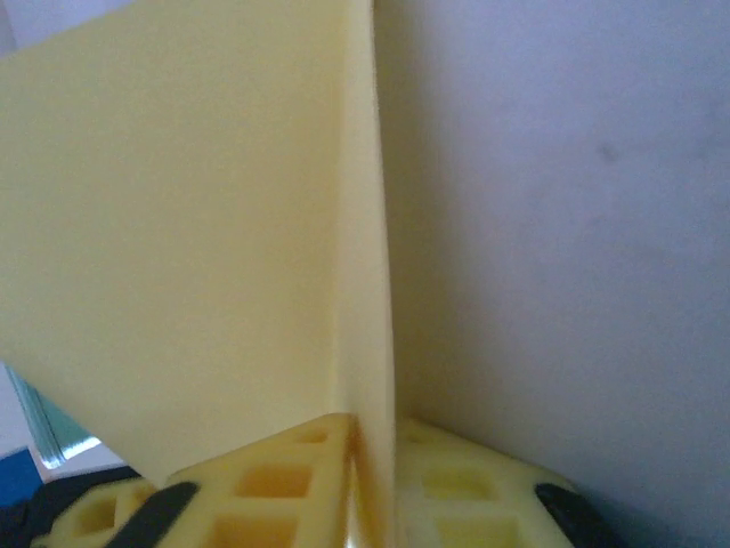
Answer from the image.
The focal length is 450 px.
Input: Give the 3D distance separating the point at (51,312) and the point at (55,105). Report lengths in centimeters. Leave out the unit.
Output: 6.5
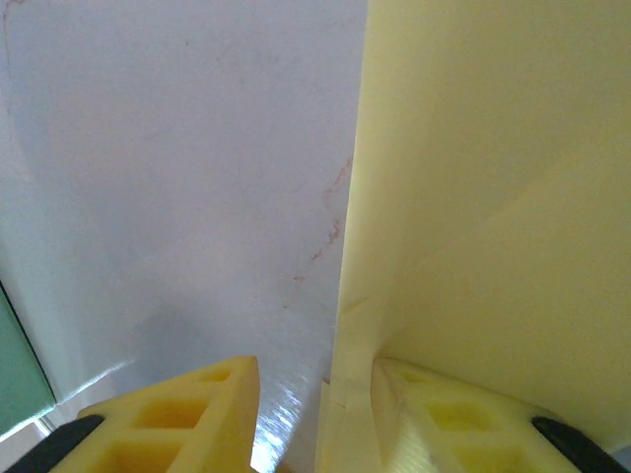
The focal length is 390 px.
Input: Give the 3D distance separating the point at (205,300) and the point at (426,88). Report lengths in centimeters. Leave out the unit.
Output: 10.0
